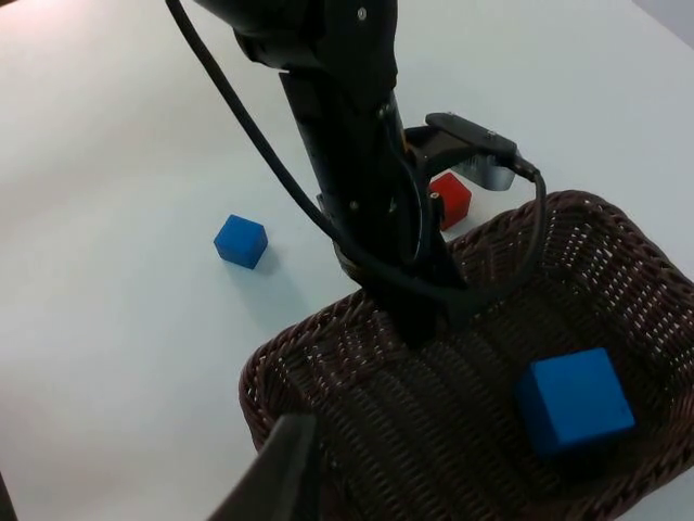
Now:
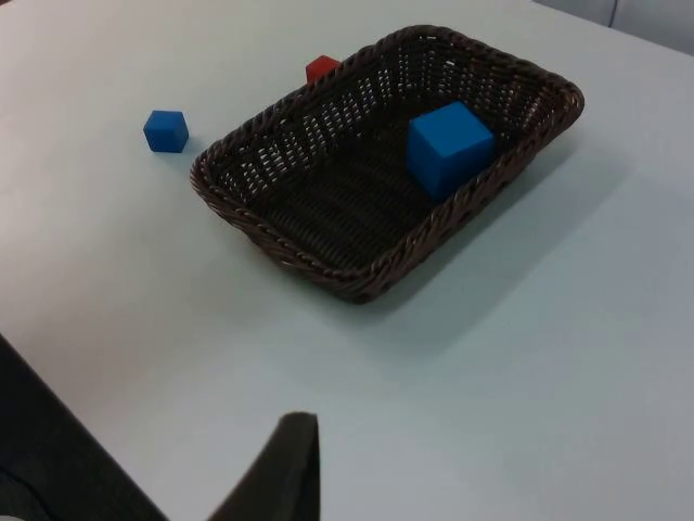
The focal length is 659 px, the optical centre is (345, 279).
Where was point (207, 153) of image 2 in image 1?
[269, 350]
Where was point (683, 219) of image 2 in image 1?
out of view
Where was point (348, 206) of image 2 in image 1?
[426, 427]
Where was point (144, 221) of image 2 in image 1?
[190, 371]
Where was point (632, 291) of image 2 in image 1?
out of view
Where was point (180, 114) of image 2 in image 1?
[260, 227]
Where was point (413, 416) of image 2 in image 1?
out of view
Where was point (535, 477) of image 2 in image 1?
out of view
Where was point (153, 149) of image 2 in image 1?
[223, 258]
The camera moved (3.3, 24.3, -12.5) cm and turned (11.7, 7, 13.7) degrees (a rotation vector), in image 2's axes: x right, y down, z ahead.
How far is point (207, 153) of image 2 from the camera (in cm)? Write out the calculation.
In image 1: (269, 350)
Lens distortion: small
With the camera's turn undone = (269, 350) rotated by (-11.7, -7, -13.7) degrees = (218, 521)
Disparity in y = 521 - 153 = 368 px
Pixels from centre = 521 - 279 = 242 px
Depth = (focal length × move down - pixels from centre × move ahead) / disparity = (659 × 24.3 - 242 × (-12.5)) / 368 = (16013.7 - (-3025)) / 368 = 19038.7 / 368 = 51.7 cm
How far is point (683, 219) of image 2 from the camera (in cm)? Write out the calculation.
In image 1: out of view, so can't triangulate
Depth ≈ 53.6 cm
